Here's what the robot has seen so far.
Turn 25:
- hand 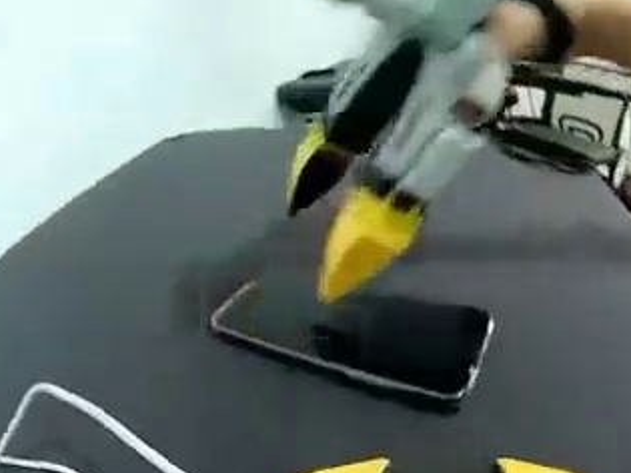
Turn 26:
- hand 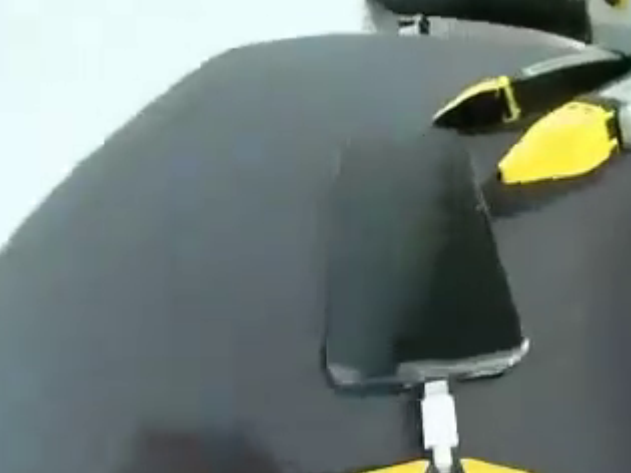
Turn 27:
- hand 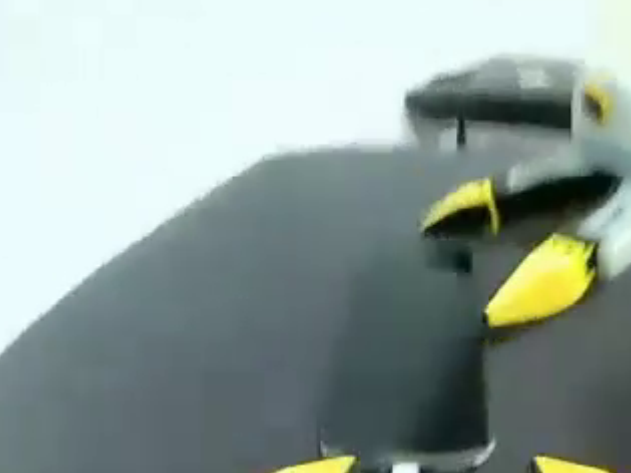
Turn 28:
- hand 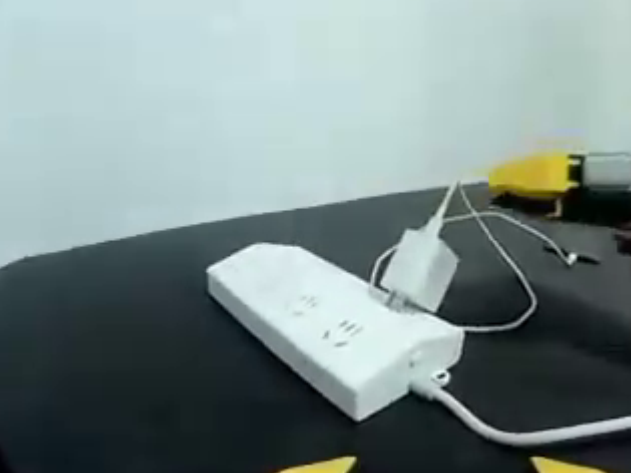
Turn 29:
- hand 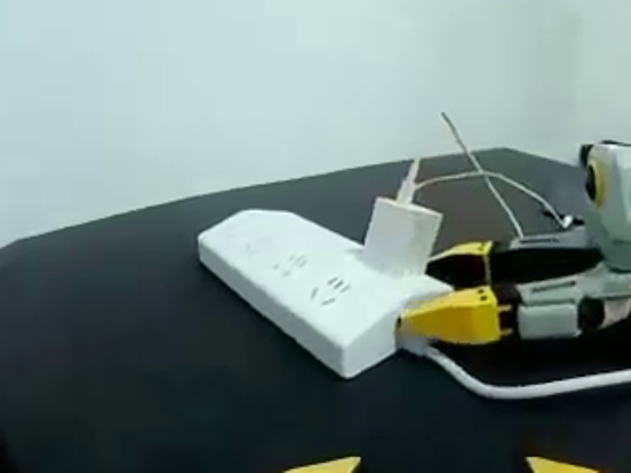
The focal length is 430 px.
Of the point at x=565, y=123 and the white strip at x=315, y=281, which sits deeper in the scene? The point at x=565, y=123.
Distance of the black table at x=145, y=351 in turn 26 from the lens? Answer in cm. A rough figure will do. 19 cm.
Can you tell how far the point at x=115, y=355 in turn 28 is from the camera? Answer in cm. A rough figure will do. 29 cm.
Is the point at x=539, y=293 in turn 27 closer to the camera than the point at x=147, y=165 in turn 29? Yes.
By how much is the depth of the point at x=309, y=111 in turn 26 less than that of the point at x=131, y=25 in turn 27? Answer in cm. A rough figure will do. 6 cm.
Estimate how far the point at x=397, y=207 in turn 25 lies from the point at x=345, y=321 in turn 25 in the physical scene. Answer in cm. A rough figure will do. 10 cm.
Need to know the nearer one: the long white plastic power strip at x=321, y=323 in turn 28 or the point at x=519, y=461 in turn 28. The point at x=519, y=461 in turn 28.
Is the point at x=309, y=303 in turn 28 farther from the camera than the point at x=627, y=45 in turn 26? Yes.
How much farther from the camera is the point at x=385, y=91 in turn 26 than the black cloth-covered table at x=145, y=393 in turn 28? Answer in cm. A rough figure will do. 10 cm.
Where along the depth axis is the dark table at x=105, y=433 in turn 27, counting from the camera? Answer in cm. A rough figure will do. 21 cm.
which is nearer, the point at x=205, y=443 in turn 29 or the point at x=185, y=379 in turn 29 The point at x=205, y=443 in turn 29.
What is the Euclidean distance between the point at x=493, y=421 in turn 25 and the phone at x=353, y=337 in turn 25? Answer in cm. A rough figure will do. 10 cm.
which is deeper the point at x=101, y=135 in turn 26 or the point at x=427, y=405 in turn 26 The point at x=101, y=135 in turn 26.
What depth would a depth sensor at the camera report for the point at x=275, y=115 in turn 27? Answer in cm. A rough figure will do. 65 cm.
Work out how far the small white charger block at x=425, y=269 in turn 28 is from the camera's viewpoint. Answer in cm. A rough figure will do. 27 cm.
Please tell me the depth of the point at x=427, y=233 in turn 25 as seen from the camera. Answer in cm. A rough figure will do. 35 cm.
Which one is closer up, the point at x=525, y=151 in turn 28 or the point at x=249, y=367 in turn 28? The point at x=249, y=367 in turn 28.
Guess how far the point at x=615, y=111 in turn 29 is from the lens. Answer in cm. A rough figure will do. 130 cm.
